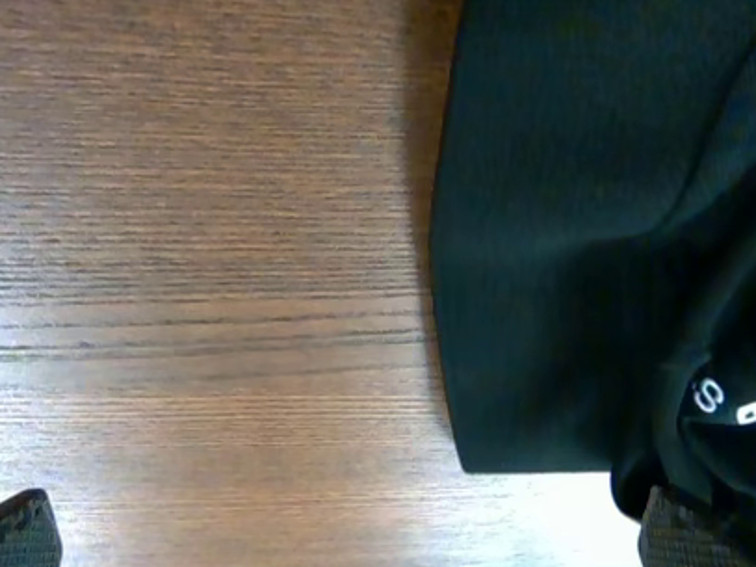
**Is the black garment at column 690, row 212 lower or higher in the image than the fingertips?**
Higher.

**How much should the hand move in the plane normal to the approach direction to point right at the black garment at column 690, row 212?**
Right: 8 cm / up: 3 cm.

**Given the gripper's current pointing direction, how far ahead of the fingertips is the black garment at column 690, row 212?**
7 cm.

